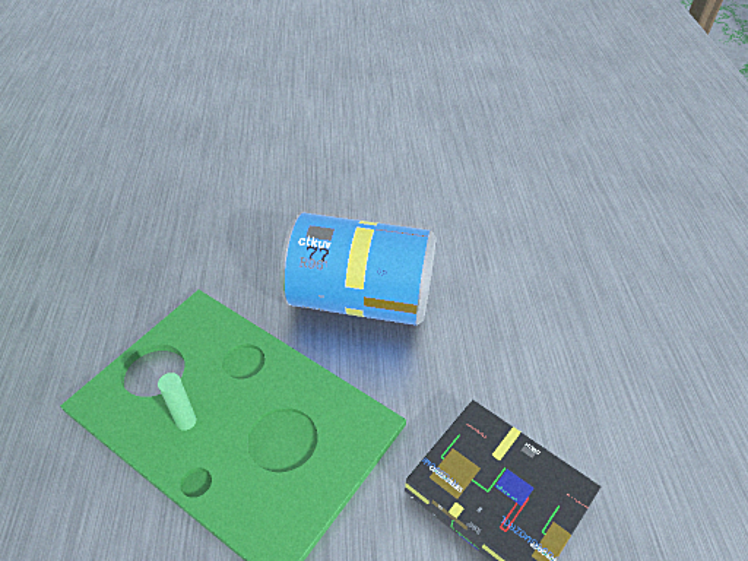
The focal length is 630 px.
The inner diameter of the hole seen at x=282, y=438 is 4.8 cm.
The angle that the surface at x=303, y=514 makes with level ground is 0°.
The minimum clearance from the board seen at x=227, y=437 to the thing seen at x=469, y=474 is 2.6 cm.
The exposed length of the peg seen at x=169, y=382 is 5.0 cm.
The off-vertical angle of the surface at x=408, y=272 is 52°.
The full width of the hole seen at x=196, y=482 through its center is 2.0 cm.
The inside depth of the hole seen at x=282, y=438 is 0.4 cm.
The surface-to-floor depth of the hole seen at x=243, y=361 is 0.5 cm.
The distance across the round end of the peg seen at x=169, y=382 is 1.4 cm.
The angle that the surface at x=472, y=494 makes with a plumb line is 90°.
